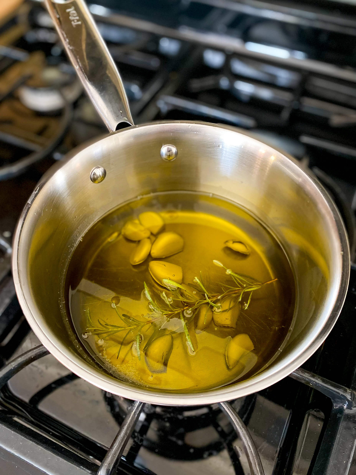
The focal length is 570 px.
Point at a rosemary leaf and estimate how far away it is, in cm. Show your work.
Location: (187, 333)
Opposite edges: (180, 312), (193, 352)
Apparent size = √((193 − 180)² + (352 − 312)²) = 42 px
Physical size ≈ 2.8 cm
Depth = focal length × physical size ÷ apparent size = 570 × 2.8 ÷ 42 = 38.0 cm
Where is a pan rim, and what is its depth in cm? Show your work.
Location: (207, 394)
Opposite edges: (36, 335), (344, 299)
Apparent size = √((344 − 36)² + (335 − 299)²) = 310 px
Physical size ≈ 17.3 cm
Depth = focal length × physical size ÷ apparent size = 570 × 17.3 ÷ 310 = 31.8 cm
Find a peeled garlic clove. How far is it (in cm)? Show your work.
Location: (237, 348)
Opposite edges: (227, 364), (247, 335)
Apparent size = √((247 − 227)² + (364 − 335)²) = 35 px
Physical size ≈ 2.4 cm
Depth = focal length × physical size ÷ apparent size = 570 × 2.4 ÷ 35 = 39.1 cm
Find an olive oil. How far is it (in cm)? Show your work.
Location: (181, 292)
Opposite edges: (68, 281), (293, 304)
Apparent size = √((293 − 68)² + (304 − 281)²) = 226 px
Physical size ≈ 16.5 cm
Depth = focal length × physical size ÷ apparent size = 570 × 16.5 ÷ 226 = 41.6 cm
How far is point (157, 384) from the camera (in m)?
0.371
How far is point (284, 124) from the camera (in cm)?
55.3
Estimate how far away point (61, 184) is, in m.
0.399
